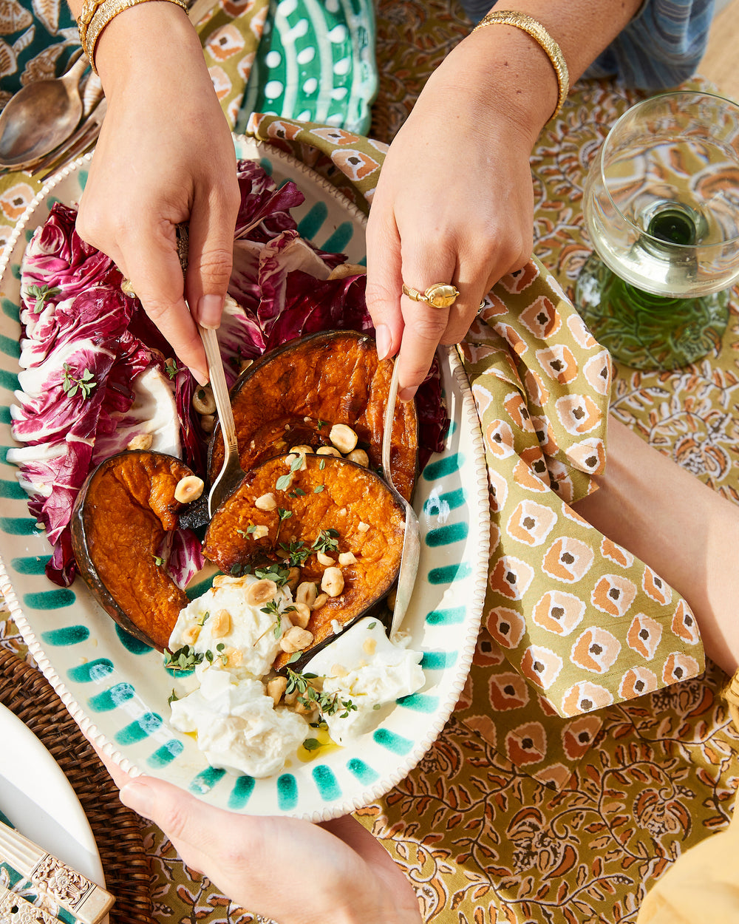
1. is the burrata cheese at (239,724) thinner than 13 cm across
Reply YES or NO.
YES.
2. Estimate the true distance between the roasted pumpkin slice at (314,532) and the gold bangle bracelet at (539,41).
31.2 cm.
3. Edge to edge, how wide is the roasted pumpkin slice at (314,532)?
10.5 cm.
